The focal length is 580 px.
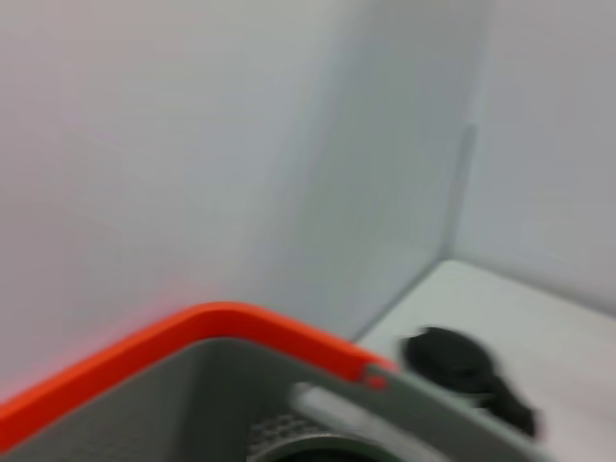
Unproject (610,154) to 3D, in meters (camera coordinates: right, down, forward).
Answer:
(0.381, -0.100, 0.732)

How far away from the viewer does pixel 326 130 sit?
0.464m

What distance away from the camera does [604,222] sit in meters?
0.767

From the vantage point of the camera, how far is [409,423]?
1.155 feet

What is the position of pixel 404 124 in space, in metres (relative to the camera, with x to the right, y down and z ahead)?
(0.103, -0.111, 0.588)

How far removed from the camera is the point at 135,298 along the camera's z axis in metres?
0.344

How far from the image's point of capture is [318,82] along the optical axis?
431 millimetres

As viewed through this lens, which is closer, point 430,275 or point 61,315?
point 61,315

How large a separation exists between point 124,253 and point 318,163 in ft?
0.633

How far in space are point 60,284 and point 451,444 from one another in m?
0.232

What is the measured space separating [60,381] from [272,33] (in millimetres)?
239

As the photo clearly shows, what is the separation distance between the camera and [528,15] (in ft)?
2.334

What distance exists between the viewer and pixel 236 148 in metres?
0.376

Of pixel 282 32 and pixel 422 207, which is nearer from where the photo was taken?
pixel 282 32

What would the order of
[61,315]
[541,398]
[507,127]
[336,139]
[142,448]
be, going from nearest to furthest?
1. [61,315]
2. [142,448]
3. [336,139]
4. [541,398]
5. [507,127]

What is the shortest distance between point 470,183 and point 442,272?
0.135 m

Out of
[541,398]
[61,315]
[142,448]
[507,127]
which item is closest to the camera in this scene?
[61,315]

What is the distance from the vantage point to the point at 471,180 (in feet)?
2.729

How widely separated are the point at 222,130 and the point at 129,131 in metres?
0.072

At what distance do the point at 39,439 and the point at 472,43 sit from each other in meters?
0.585

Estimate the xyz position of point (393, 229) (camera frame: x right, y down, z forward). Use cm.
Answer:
(10.0, -0.6, 64.5)

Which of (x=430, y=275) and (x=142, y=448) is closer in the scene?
(x=142, y=448)

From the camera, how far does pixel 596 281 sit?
0.802 m
